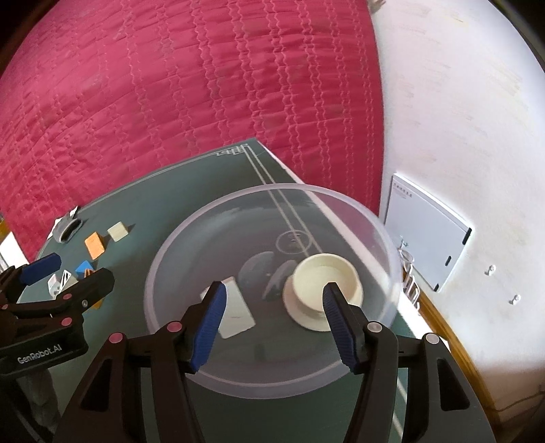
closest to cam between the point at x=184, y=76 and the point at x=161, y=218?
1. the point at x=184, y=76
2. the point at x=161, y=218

2. the point at x=161, y=218

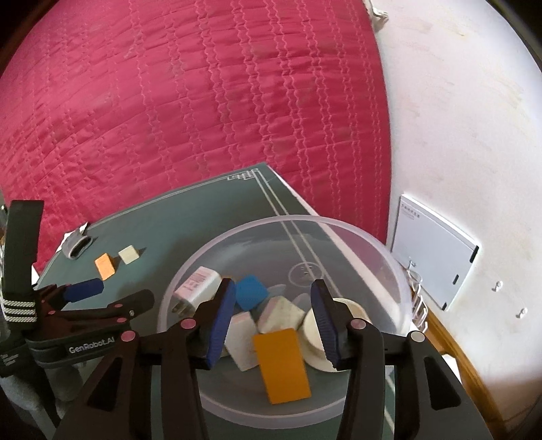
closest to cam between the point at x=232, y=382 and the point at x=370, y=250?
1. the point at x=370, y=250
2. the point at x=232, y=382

2. the point at x=232, y=382

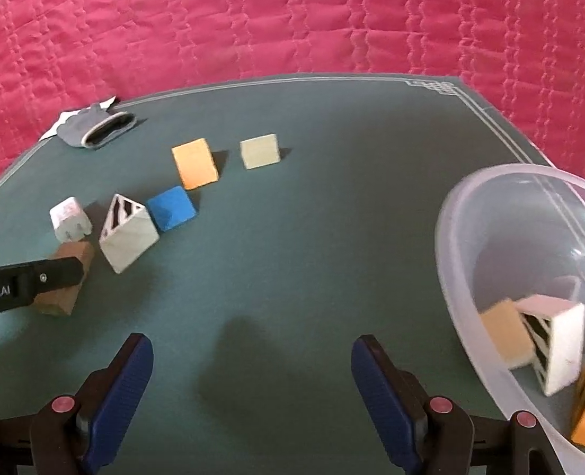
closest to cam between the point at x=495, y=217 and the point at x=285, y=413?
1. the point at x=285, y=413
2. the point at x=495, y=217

1. the point at x=285, y=413

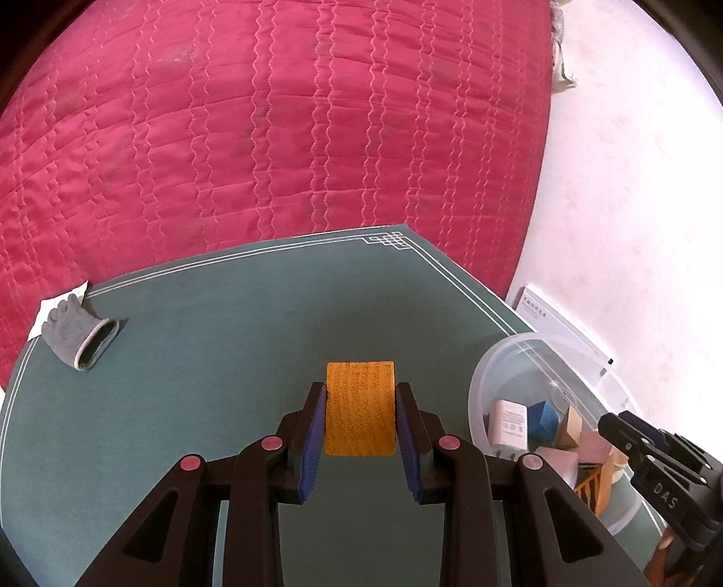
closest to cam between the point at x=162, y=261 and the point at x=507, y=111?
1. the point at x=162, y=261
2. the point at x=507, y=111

1. the point at x=162, y=261

